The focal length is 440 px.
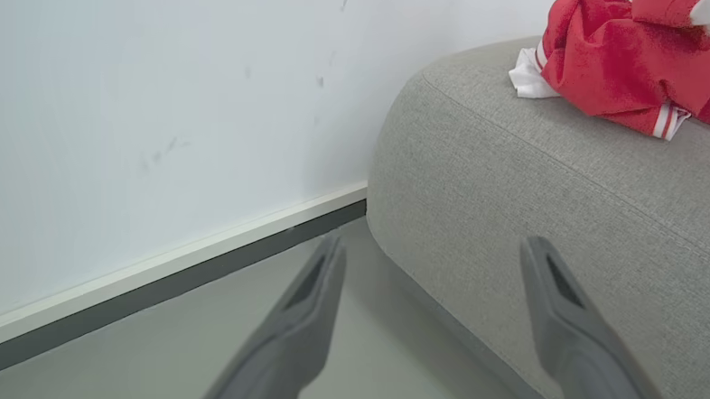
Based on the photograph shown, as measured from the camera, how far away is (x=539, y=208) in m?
0.352

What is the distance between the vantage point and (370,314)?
59.1 centimetres

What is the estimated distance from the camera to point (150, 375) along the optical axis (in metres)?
0.504

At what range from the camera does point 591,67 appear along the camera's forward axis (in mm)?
339

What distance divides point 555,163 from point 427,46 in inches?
13.84

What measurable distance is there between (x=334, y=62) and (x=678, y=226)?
421mm

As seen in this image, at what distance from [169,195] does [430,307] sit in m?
0.320

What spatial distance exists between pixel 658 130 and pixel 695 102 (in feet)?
0.127

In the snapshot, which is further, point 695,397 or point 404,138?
point 404,138

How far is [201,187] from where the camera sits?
0.543 meters

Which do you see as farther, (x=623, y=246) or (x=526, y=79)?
(x=526, y=79)

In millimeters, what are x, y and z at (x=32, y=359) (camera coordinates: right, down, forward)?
(-346, 174, 507)

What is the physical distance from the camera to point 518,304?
0.382m

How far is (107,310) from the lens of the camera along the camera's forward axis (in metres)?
0.541

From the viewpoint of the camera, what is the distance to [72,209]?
47.0 cm

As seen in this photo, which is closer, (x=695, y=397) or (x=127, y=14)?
(x=695, y=397)

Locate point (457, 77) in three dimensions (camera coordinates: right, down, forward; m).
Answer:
(0.106, -0.125, 0.442)

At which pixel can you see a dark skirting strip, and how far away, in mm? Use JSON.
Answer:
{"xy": [79, 316], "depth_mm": 523}
